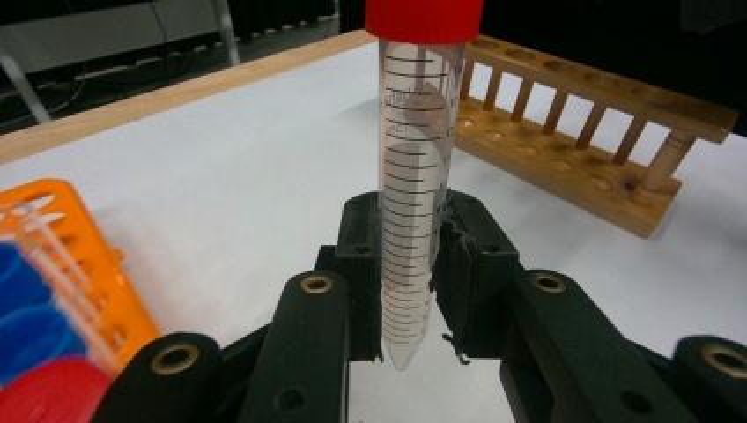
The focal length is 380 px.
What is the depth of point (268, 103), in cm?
39.3
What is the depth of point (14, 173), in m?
0.30
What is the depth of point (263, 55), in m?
2.06
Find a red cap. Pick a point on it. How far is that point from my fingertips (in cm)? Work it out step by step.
Where the fingertips would meet: at (406, 237), depth ≈ 11.4 cm
Red cap: at (406, 22), depth ≈ 6.4 cm
Ahead = object depth - fingertip depth = 6.4 - 11.4 = -5.0 cm
Right of the fingertips ≈ -0.4 cm
Down from the fingertips ≈ -3.9 cm
Straight-line distance = √(ahead² + right² + down²) = √((-5.0)² + (-0.4)² + (-3.9)²) = 6.4 cm
